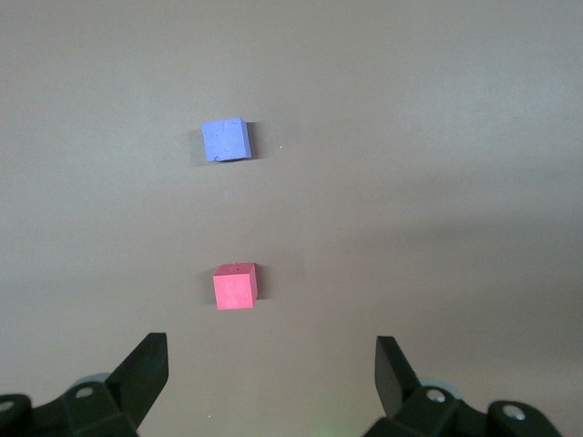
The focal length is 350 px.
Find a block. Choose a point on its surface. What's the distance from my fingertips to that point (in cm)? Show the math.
Where the fingertips would meet: pixel (272, 355), depth ~ 16.4 cm
Block: pixel (235, 281), depth ~ 57.4 cm
Ahead = object depth - fingertip depth = 57.4 - 16.4 = 41.0 cm
Right of the fingertips ~ -8.5 cm
Down from the fingertips ~ 3.4 cm
Total distance = sqrt(ahead**2 + right**2 + down**2) = sqrt(41.0**2 + (-8.5)**2 + 3.4**2) = 42.0 cm
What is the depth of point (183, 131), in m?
0.591
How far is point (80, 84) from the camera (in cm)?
58.0
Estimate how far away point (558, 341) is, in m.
0.644
